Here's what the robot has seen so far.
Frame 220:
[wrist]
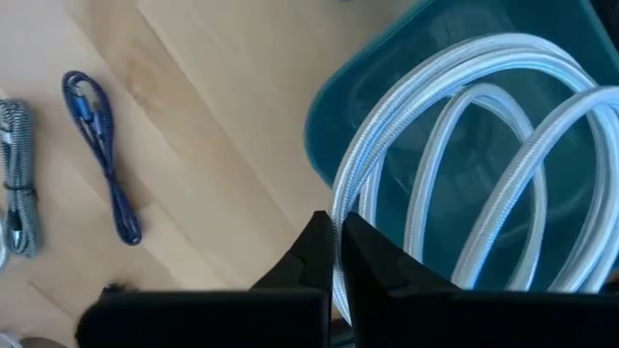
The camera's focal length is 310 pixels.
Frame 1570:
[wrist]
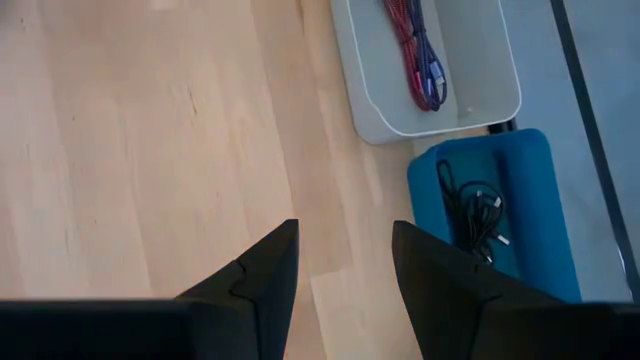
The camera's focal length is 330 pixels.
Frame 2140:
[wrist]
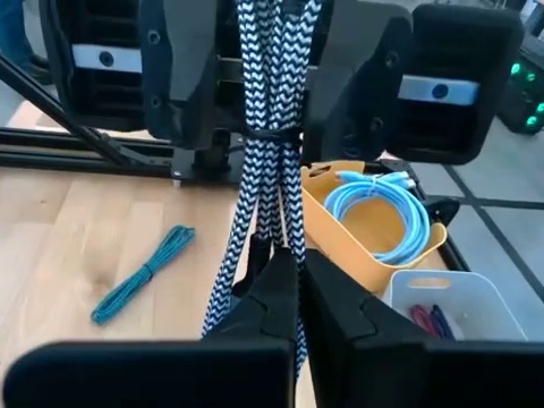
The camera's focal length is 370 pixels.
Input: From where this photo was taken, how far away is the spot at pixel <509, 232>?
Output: ~204.7 centimeters.
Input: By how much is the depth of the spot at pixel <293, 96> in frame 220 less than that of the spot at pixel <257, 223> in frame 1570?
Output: 9.0 centimeters.
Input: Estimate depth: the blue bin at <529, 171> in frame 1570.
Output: ~33.2 centimeters.
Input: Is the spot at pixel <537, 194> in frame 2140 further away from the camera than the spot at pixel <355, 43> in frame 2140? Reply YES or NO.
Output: YES.
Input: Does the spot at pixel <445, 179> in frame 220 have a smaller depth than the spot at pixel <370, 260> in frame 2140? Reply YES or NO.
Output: YES.
